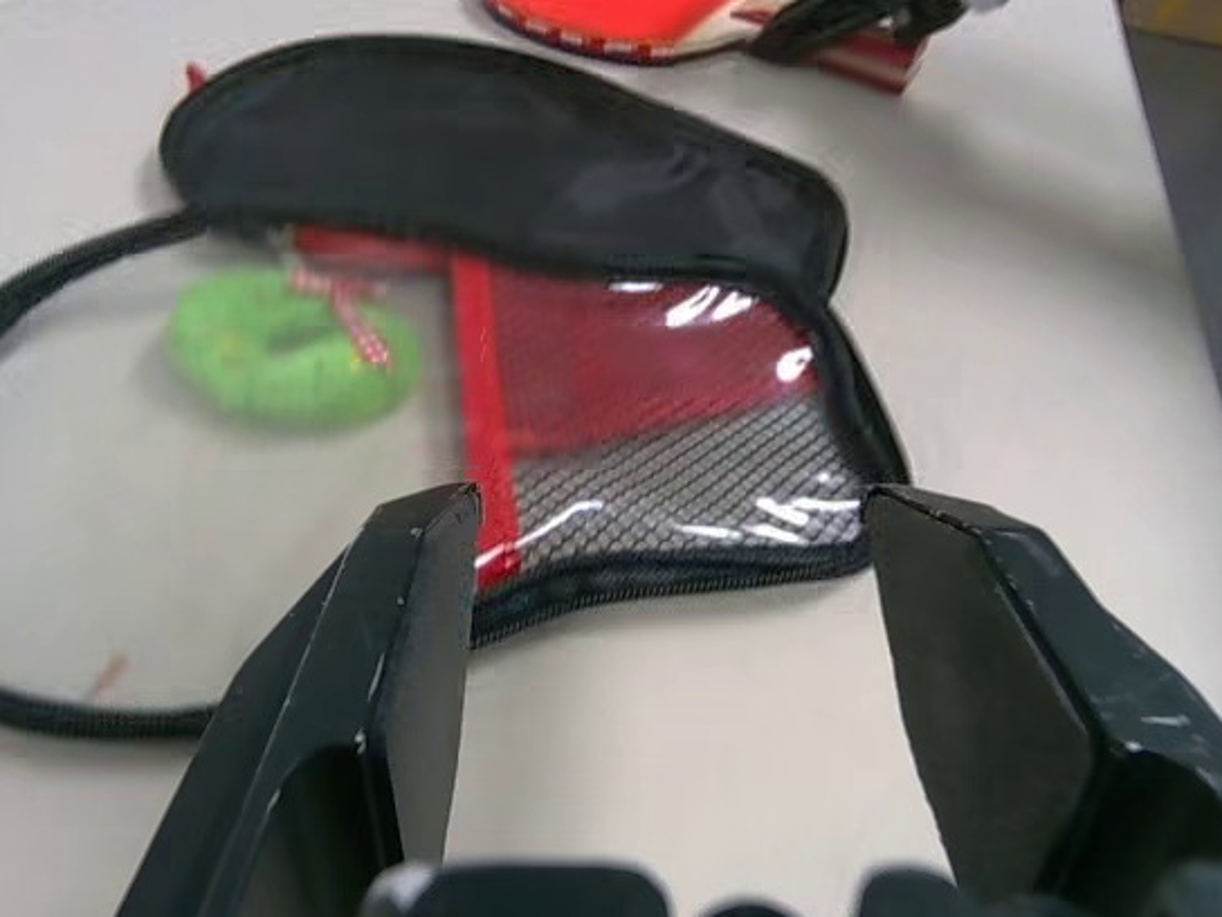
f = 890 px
i need the depth for the green plush charm at pixel (290, 349)
1) 0.116m
2) 0.254m
2) 0.254m

Could you tell me the width of the green plush charm at pixel (290, 349)?
1) 0.071m
2) 0.042m
1) 0.071m

